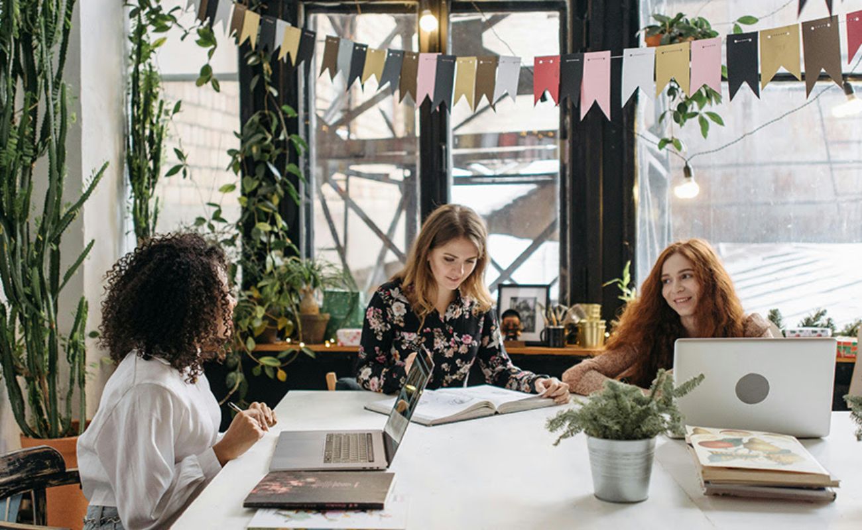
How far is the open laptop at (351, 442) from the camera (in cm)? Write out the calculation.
Opposite edges: (268, 470), (430, 374)
True span ≈ 38.9 cm
Span in pixels = √((430 − 268)² + (470 − 374)²) = 188 px
Focal length ≈ 800 px
Depth = focal length × true span / span in pixels = 800 × 38.9 / 188 = 165.5 cm
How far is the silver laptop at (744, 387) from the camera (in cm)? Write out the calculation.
Opposite edges: (672, 375), (835, 375)
True span ≈ 34.7 cm
Span in pixels = 835 − 672 = 163 px
Depth = focal length × true span / span in pixels = 800 × 34.7 / 163 = 170.3 cm
